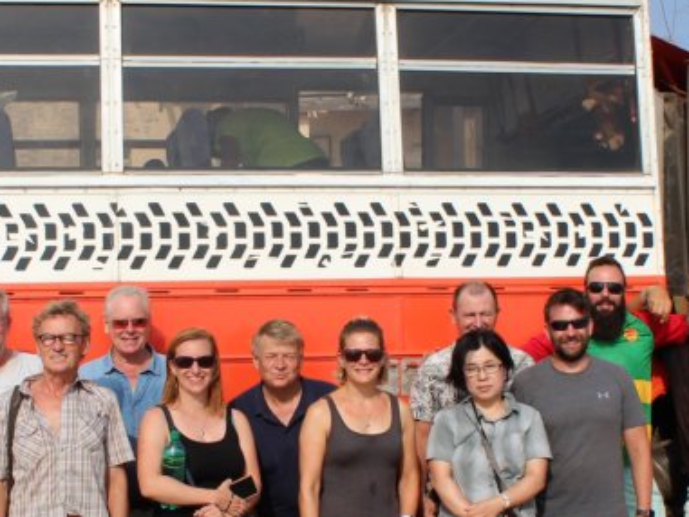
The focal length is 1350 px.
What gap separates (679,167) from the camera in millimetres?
7513

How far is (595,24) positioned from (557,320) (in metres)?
1.95

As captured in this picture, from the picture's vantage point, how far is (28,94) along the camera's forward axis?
20.7 ft

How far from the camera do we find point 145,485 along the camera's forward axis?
5.23 metres

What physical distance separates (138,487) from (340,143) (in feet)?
6.60

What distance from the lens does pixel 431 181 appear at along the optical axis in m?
6.63

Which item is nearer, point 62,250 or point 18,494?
point 18,494

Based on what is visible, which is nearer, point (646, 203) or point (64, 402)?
point (64, 402)

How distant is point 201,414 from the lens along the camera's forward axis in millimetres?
5355

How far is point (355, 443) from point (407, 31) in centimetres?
229

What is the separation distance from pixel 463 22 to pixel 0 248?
8.33 feet

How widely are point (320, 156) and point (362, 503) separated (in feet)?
6.13

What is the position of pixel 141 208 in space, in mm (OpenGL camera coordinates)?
(-948, 231, -6274)

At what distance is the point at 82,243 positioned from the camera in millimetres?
6188

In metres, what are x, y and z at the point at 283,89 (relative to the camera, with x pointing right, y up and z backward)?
(-0.30, 0.81, -6.56)

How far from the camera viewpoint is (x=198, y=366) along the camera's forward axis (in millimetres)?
5282

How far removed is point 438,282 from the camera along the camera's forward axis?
655 centimetres

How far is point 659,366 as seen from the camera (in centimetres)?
678

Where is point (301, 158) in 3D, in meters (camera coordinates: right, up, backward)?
(-0.21, 0.48, -6.52)

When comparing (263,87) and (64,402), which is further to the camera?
(263,87)

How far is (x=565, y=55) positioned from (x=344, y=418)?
250 centimetres
